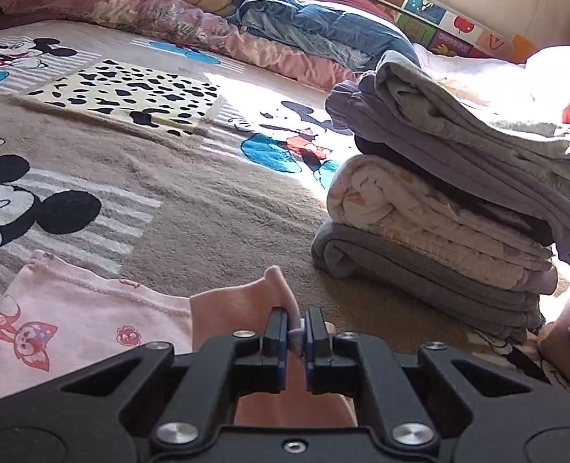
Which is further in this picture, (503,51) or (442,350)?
(503,51)

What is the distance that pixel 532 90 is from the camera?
90.7cm

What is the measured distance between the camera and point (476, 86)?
110.4 cm

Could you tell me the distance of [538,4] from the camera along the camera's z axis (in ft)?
4.172

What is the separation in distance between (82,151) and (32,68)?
1.164ft

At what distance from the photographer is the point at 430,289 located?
339 millimetres

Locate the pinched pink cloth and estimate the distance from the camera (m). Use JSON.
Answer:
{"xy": [240, 303], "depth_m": 0.166}

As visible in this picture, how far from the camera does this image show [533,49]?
1.370 metres

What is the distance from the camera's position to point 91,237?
0.289 meters

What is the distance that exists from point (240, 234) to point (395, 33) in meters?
0.979

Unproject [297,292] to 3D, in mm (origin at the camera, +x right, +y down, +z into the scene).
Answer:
(10, 49, 320)

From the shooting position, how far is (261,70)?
969 millimetres

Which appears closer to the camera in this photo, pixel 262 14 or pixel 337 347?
pixel 337 347

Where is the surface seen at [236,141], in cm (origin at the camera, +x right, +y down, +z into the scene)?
(-6.7, -12.3, 53.3)

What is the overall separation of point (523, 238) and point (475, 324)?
9.4 centimetres

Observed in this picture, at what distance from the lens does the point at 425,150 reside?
293 mm

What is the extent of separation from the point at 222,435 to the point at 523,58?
6.097 ft

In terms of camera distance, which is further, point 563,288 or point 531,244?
point 563,288
